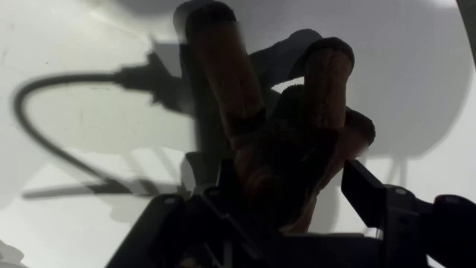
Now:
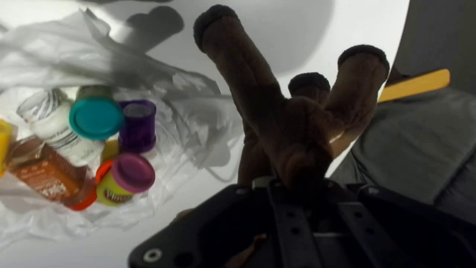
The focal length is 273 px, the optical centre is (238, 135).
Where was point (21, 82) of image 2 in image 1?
out of view
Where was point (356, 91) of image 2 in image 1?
moved
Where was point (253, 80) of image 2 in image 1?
moved
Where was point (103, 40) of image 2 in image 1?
out of view
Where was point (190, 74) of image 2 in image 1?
out of view
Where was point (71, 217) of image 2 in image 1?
out of view
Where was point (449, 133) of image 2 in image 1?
out of view
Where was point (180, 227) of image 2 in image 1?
on the gripper
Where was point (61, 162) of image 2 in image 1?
out of view
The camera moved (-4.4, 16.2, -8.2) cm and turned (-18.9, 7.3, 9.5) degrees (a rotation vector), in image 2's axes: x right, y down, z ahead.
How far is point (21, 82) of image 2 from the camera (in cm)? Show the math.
Same point in image 1: out of view, so can't triangulate
Depth ~ 25.1 cm
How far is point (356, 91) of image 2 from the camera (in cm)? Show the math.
Same point in image 1: it moved, so can't triangulate
Depth ~ 13.5 cm
